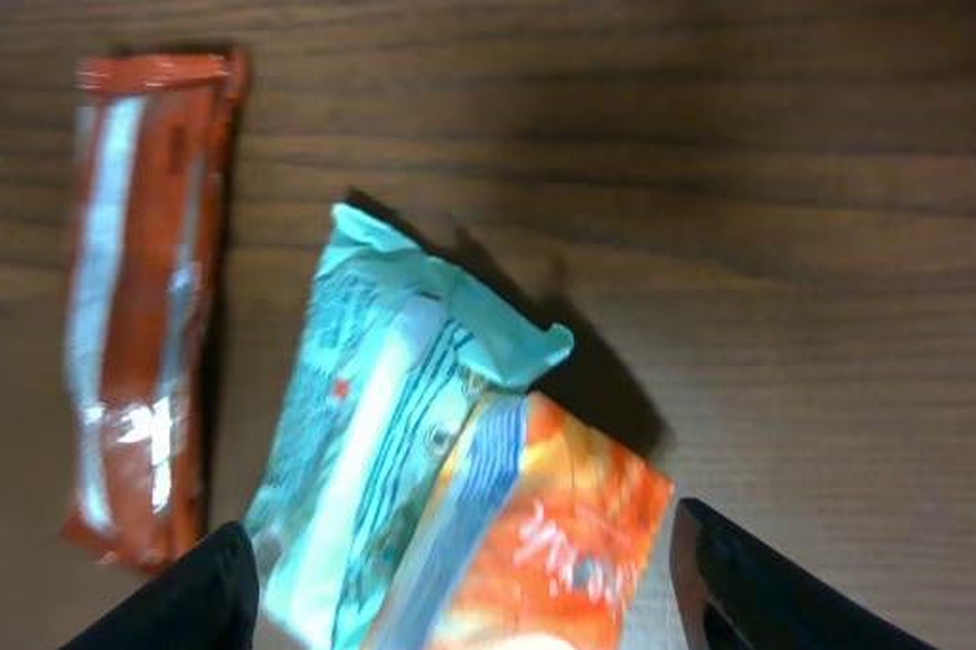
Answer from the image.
Operator: Along the horizontal axis, is the end effector left of the orange packet at [549, 544]? True or false?
Robot: True
Operator: one word, left or right: which side of the orange packet at [549, 544] is the teal packet at [366, 477] on in the picture?
Robot: Left
Operator: Would the gripper fingertips undershoot the orange packet at [549, 544] given a forward move of 6.7 centimetres? True or false?
Robot: False
